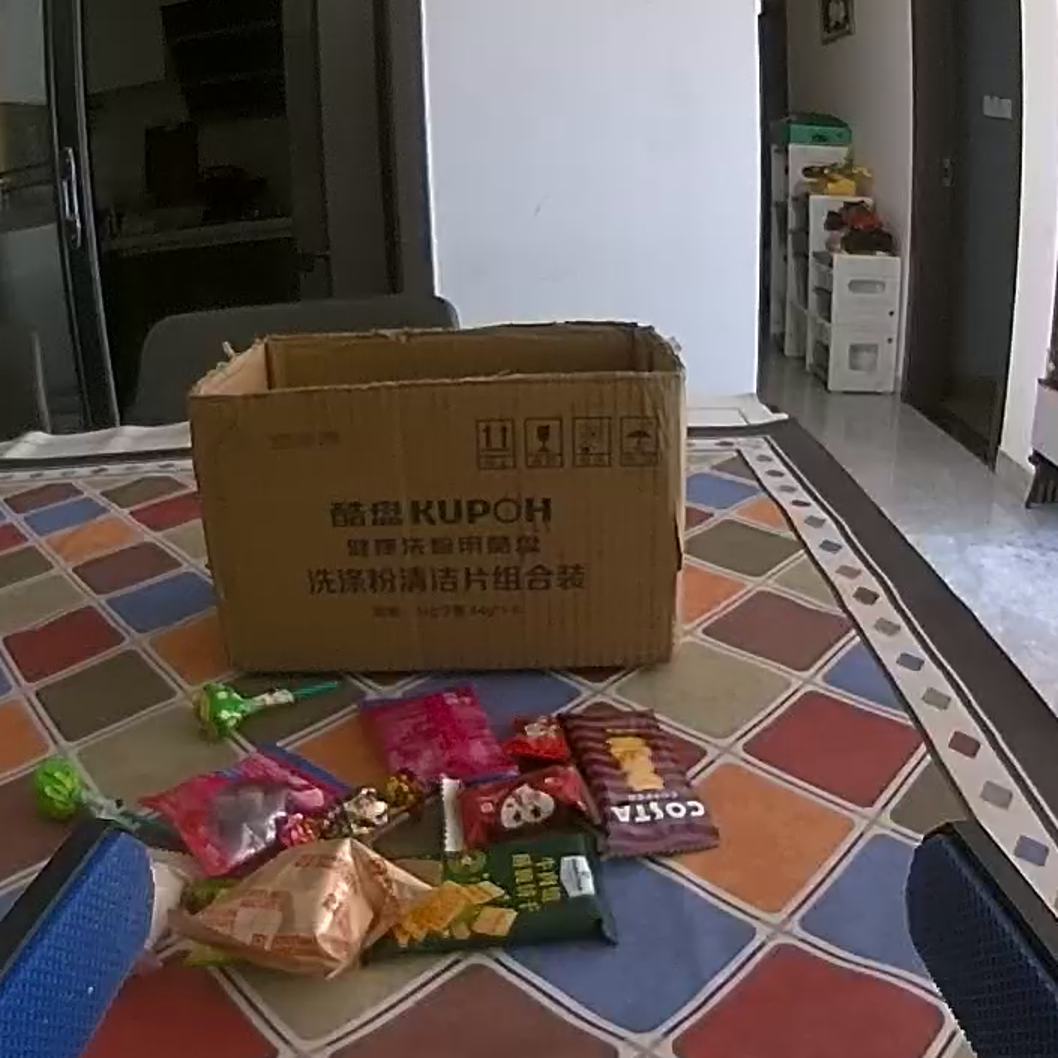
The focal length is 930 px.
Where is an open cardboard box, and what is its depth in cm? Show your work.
Location: (443, 506)
Opposite edges: (202, 510), (683, 494)
Size in pixels = √((683 − 202)² + (510 − 494)²) = 481 px
Actual size ≈ 22.9 cm
Distance from the camera = focal length × actual size / size in pixels = 930 × 22.9 / 481 = 44.3 cm
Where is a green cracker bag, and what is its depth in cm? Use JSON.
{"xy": [500, 896], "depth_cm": 31.1}
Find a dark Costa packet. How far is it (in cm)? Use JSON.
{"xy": [646, 799], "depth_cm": 35.7}
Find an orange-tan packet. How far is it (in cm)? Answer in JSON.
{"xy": [300, 904], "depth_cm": 26.8}
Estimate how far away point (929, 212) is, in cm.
331.5
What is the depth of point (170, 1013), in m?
0.269
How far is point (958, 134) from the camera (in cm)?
312.9
